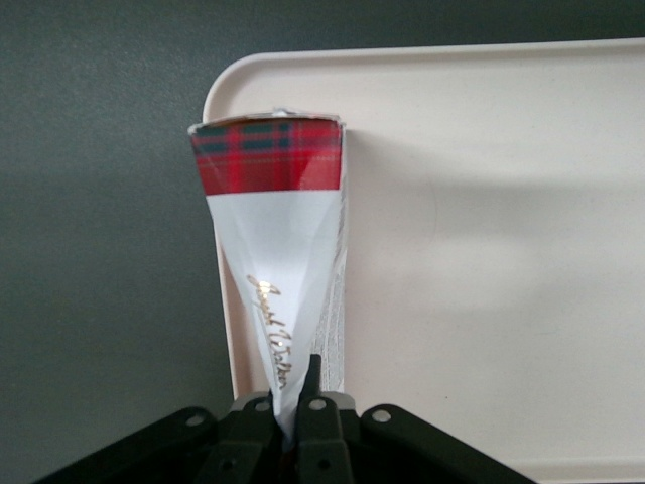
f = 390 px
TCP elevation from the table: 74 mm
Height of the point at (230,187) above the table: 101 mm
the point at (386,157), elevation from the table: 0 mm
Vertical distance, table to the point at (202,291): 0 mm
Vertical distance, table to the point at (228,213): 101 mm
